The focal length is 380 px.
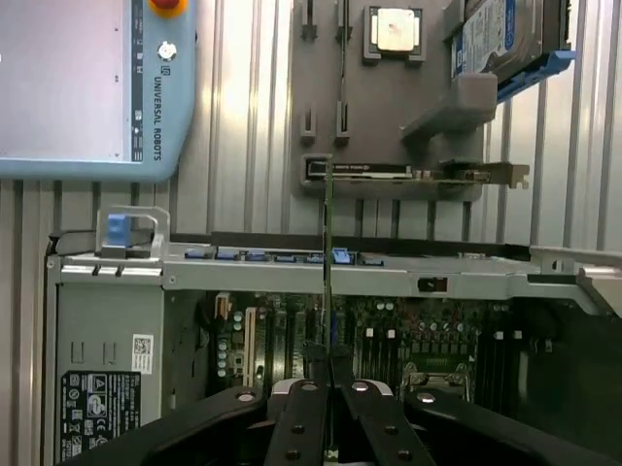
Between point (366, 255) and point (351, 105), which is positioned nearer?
point (366, 255)

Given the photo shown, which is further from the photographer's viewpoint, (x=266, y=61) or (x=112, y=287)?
(x=266, y=61)

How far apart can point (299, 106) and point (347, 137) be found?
6.4 cm

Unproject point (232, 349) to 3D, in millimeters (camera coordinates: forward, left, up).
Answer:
(393, 80, -116)

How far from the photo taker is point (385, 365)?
0.401 m

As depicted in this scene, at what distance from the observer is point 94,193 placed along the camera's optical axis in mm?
399

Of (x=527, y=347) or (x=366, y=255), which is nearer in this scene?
(x=366, y=255)

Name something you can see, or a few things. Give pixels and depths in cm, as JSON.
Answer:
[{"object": "dark expansion card", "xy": [418, 173], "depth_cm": 34.7}]

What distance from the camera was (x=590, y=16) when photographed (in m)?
0.425

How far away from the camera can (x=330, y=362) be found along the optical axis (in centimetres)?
13.4

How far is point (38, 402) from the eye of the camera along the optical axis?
39.9 cm

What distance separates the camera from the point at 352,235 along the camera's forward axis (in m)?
0.416

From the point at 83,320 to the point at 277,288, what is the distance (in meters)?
0.125

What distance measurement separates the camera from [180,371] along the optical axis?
290 mm

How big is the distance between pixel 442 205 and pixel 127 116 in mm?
337

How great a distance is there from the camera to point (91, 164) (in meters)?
0.365

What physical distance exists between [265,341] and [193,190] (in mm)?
174

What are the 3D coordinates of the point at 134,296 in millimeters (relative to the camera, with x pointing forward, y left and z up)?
(242, 112, -38)
